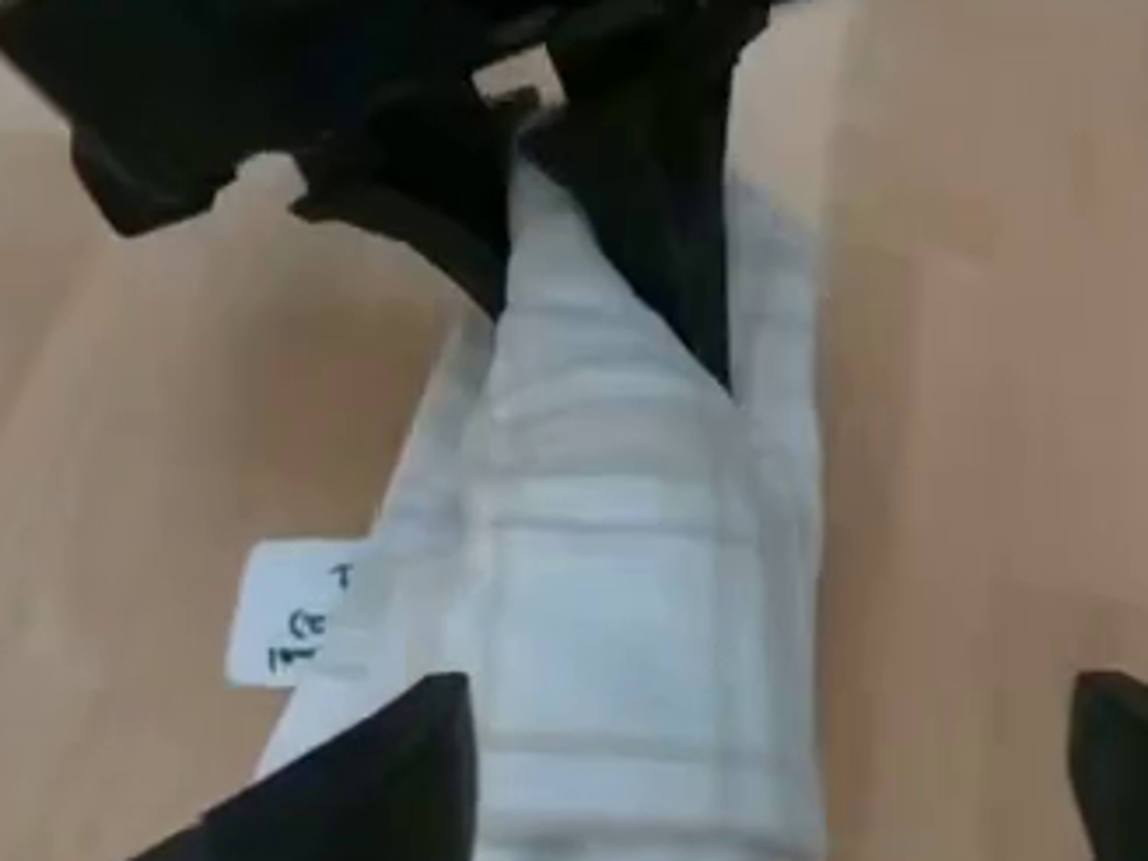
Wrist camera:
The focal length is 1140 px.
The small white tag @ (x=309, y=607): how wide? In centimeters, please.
2.1
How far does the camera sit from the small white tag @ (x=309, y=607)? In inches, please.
9.8
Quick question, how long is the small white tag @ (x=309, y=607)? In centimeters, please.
3.5
